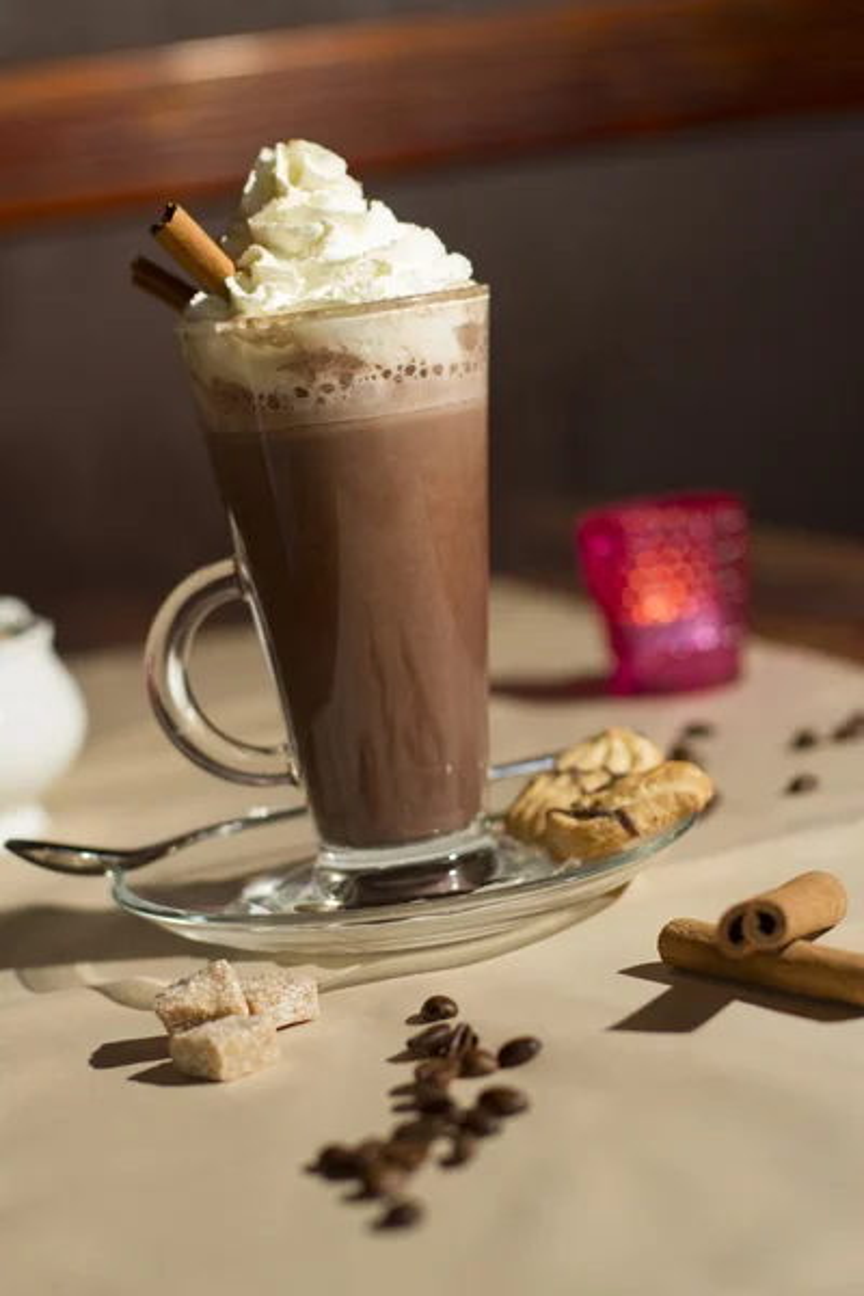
breadth of the cinnamon stick on table at (783, 914): 12 mm.
depth of the cinnamon stick on table at (783, 914): 683 mm.
the glass saucer length estimate: 145 mm.
